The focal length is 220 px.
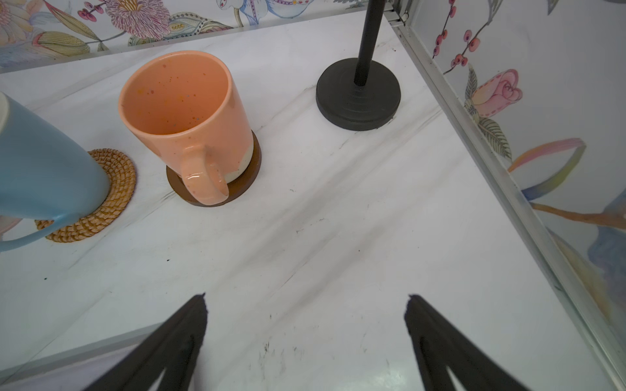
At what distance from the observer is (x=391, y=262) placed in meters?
0.215

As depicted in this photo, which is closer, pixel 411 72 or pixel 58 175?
pixel 58 175

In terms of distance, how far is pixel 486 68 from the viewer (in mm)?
305

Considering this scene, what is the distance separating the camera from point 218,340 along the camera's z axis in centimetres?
19.1

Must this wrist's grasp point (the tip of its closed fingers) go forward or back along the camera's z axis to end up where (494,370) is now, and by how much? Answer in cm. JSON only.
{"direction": "back", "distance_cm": 3.6}

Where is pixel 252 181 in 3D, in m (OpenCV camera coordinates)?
(-0.060, -0.007, 0.251)

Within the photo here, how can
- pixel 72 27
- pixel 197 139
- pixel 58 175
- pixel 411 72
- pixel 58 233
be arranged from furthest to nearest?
pixel 72 27, pixel 411 72, pixel 58 233, pixel 58 175, pixel 197 139

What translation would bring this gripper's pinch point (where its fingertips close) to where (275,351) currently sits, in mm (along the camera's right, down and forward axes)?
(-26, 80, 92)

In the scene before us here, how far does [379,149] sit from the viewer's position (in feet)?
0.880

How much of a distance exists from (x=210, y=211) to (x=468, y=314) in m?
0.267

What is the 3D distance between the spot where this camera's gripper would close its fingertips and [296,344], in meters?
0.121

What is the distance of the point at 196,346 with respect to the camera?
3.48 inches

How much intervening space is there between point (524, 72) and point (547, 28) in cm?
4.1

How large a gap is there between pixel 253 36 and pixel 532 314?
1.568 feet

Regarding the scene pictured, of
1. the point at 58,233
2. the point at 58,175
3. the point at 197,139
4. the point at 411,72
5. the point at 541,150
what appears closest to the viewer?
the point at 197,139

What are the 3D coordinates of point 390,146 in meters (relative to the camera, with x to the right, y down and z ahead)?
(0.105, -0.048, 0.270)

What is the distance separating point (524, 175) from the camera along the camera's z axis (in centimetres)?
28.3

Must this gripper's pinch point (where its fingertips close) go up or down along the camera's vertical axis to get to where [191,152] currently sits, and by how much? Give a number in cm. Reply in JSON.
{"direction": "up", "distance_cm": 7.5}

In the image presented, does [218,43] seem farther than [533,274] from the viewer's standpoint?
Yes

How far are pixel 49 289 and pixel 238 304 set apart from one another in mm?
185

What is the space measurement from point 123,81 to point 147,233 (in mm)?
239

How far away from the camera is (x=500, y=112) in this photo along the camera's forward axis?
0.299m

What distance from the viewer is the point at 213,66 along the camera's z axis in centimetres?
19.1

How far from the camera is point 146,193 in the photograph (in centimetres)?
25.1

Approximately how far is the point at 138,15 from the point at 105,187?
290 mm

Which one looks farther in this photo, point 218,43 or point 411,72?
point 218,43

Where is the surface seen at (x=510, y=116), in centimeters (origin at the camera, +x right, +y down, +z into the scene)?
(27.1, -8.8, 28.8)
